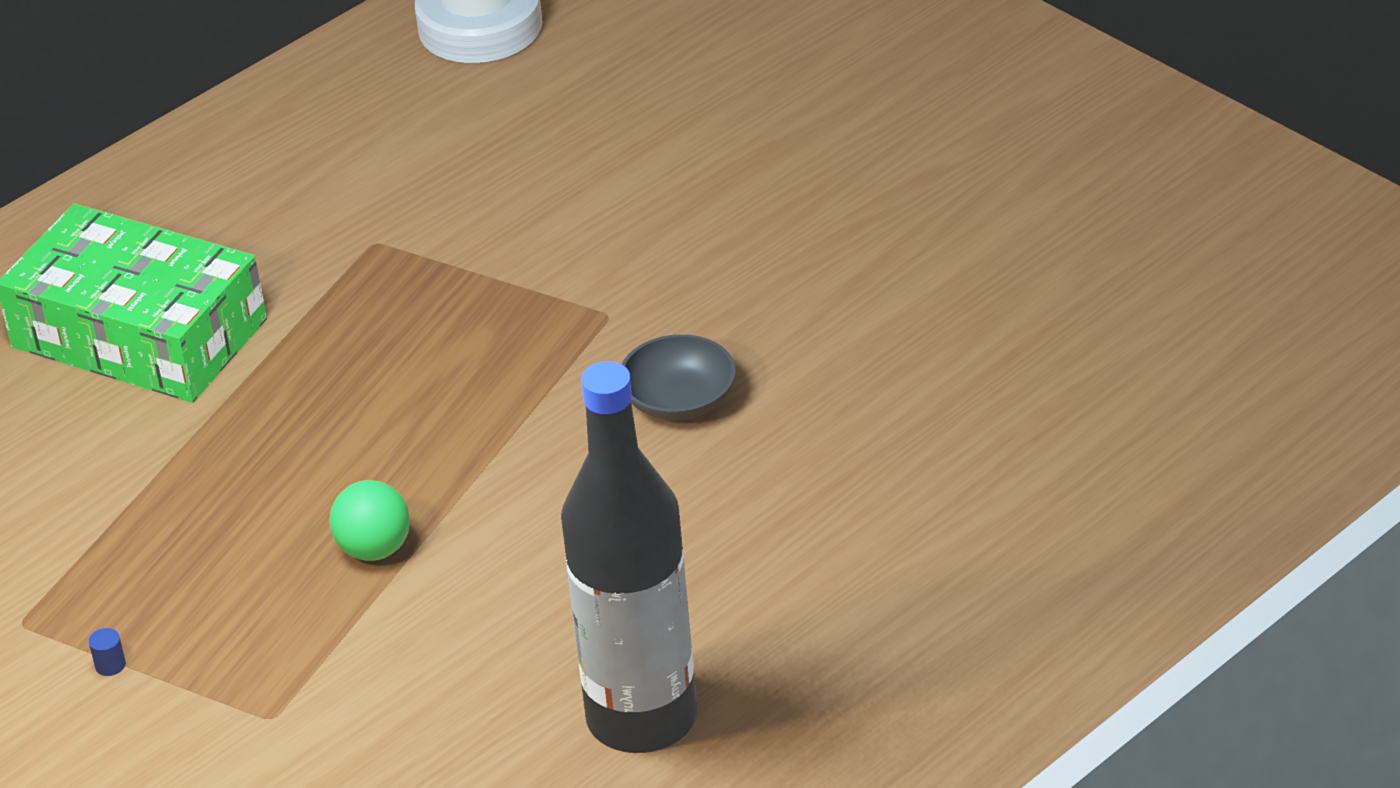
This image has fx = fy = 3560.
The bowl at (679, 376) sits 2.66 meters from the camera.
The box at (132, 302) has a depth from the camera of 2.66 meters.
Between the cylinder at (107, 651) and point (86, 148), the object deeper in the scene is point (86, 148).
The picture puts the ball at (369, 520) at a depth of 2.50 meters.
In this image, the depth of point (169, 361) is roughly 2.65 meters.
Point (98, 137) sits 4.16 meters from the camera.
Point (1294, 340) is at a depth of 2.65 meters.
